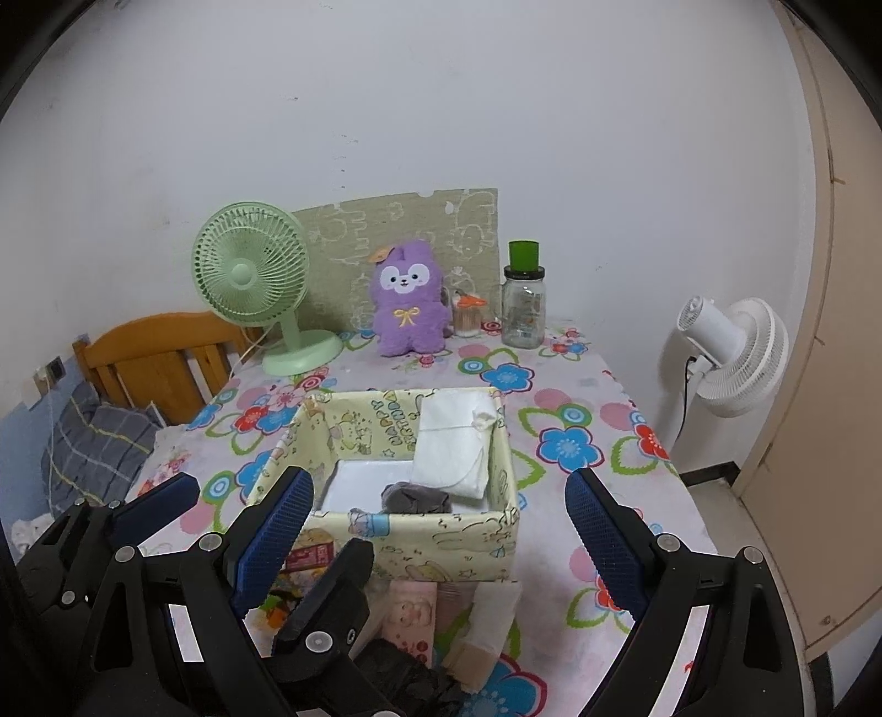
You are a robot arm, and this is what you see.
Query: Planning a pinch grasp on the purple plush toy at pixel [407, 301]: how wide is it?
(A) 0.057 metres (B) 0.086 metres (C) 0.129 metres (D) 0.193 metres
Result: (C)
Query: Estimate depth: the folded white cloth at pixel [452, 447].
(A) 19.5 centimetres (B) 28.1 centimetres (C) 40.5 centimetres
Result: (B)
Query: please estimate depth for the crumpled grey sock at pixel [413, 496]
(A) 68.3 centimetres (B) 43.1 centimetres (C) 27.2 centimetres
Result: (C)
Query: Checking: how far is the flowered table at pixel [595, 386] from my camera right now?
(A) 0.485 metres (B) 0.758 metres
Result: (A)
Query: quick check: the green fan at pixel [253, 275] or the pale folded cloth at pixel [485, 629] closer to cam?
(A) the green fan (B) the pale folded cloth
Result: (B)
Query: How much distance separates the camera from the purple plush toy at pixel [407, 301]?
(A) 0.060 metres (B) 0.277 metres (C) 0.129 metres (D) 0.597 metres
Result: (D)
